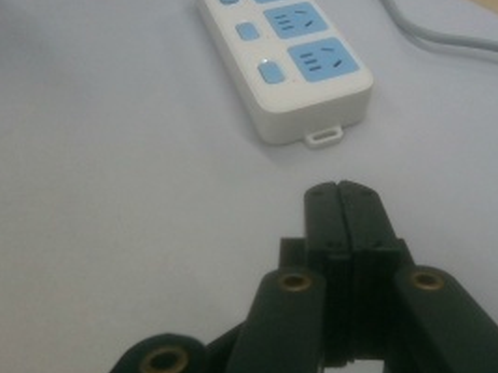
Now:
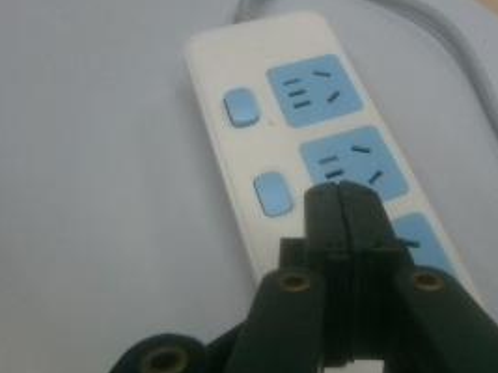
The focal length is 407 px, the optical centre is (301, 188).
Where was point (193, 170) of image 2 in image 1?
[198, 45]
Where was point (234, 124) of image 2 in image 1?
[223, 2]
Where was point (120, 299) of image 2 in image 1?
[154, 104]
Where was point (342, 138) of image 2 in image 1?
[290, 7]
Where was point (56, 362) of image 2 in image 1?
[116, 132]
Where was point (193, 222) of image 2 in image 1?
[199, 69]
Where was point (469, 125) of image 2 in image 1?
[380, 21]
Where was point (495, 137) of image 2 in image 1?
[397, 26]
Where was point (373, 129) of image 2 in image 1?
[310, 3]
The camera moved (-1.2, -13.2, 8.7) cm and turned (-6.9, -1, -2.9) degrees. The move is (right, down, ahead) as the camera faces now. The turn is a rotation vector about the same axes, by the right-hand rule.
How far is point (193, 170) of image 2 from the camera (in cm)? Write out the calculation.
Match in image 1: (198, 45)
Lens distortion: small
Corrected for the turn = (198, 45) rotated by (6.9, 1, 2.9) degrees = (209, -17)
Shift in y = -17 − 170 = -187 px
Pixels from centre = -17 − 188 = -205 px
Depth = (focal length × move down − pixels from centre × move ahead) ÷ shift = (407 × (-13.2) − (-205) × 8.7) ÷ (-187) = (-5372.4 − (-1783.5)) ÷ (-187) = -3588.9 ÷ (-187) = 19.2 cm
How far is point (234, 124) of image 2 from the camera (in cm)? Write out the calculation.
Match in image 1: (223, 2)
Lens distortion: small
Corrected for the turn = (223, 2) rotated by (6.9, 1, 2.9) degrees = (237, -64)
Shift in y = -64 − 124 = -188 px
Pixels from centre = -64 − 188 = -252 px
Depth = (focal length × move down − pixels from centre × move ahead) ÷ shift = (407 × (-13.2) − (-252) × 8.7) ÷ (-188) = (-5372.4 − (-2192.4)) ÷ (-188) = -3180 ÷ (-188) = 16.9 cm
